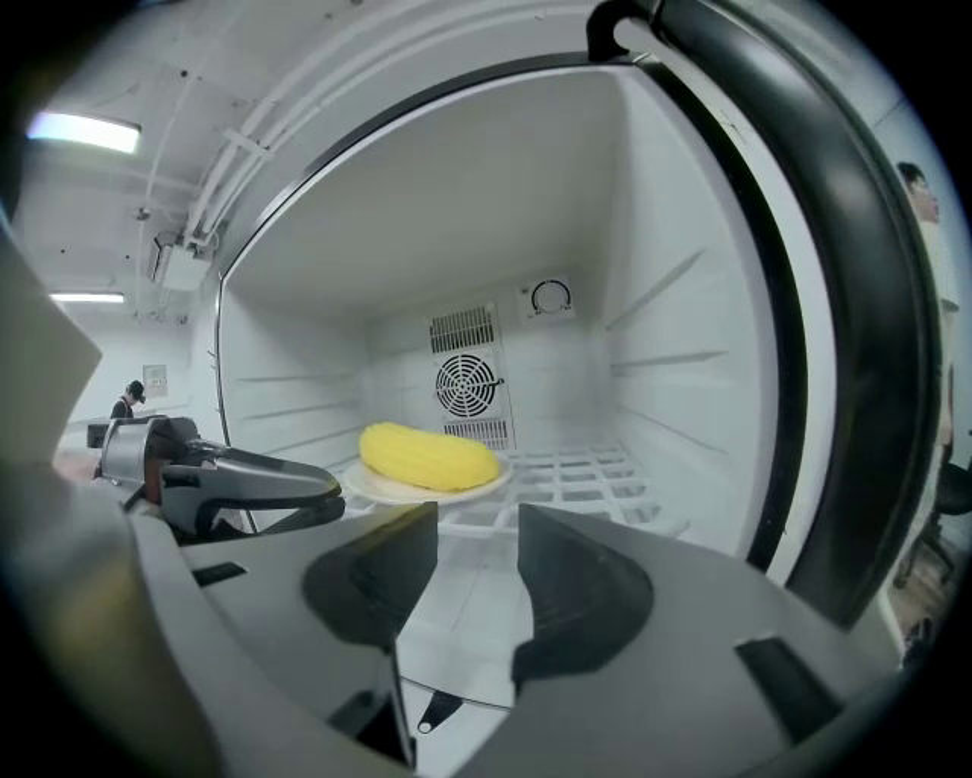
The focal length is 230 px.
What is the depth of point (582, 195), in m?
0.127
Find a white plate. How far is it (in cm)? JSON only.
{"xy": [359, 476], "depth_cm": 18.5}
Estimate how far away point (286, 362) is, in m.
0.218
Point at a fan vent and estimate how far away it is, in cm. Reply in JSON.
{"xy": [471, 328], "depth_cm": 28.3}
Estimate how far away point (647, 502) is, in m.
0.113
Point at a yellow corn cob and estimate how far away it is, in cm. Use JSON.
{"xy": [444, 462], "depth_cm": 15.6}
